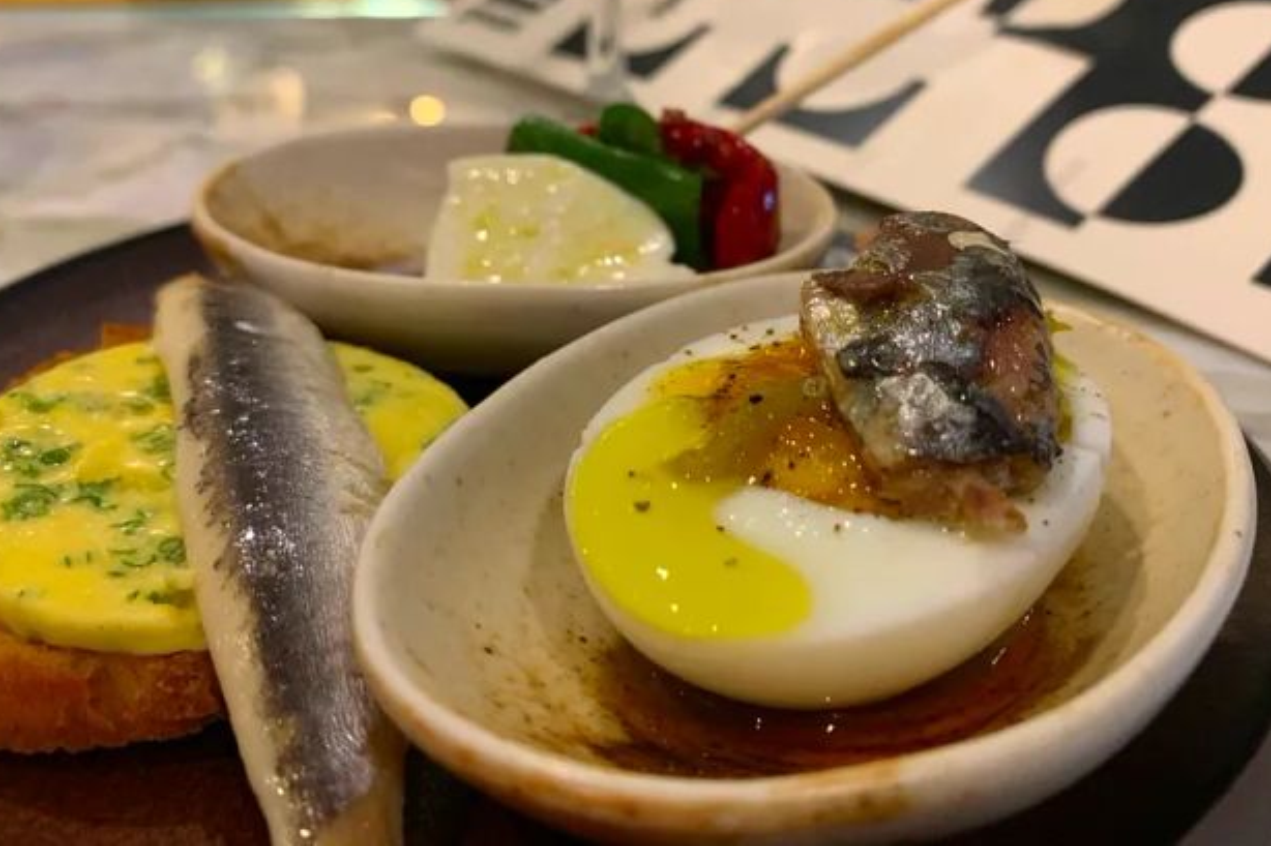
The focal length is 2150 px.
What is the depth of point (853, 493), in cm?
22.9
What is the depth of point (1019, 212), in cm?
35.3
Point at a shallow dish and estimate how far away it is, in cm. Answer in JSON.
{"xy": [553, 654], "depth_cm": 23.9}
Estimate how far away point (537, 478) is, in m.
0.26
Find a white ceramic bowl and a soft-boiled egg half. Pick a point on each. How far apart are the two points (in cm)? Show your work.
White ceramic bowl: at (398, 220), depth: about 34.5 cm
Soft-boiled egg half: at (797, 532), depth: about 22.6 cm
Gap across the image: about 6.7 cm
Depth gap = 34.5 - 22.6 = 11.9 cm
Total distance = sqrt(gap across the image^2 + depth gap^2) = sqrt(6.7^2 + 11.9^2) = 13.7 cm
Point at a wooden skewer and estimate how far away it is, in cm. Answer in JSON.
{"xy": [874, 44], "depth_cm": 34.8}
